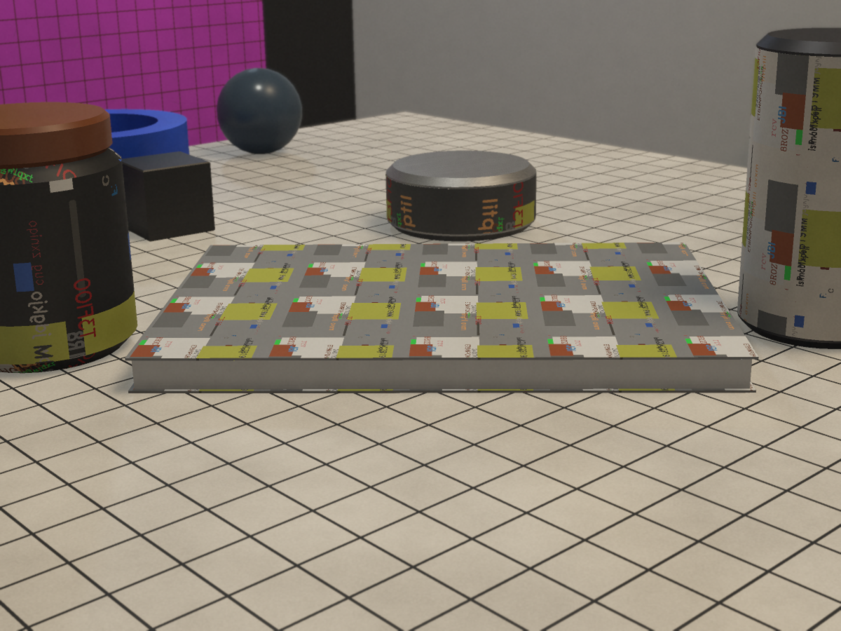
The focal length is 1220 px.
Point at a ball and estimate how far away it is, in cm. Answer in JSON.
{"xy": [258, 111], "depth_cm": 86.4}
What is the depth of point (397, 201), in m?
0.67
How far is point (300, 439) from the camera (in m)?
0.42
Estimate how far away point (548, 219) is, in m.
0.70
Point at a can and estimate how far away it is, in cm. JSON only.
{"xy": [461, 195], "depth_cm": 64.8}
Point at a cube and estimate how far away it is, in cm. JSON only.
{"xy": [168, 195], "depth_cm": 66.8}
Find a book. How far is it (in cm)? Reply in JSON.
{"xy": [444, 322], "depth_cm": 48.9}
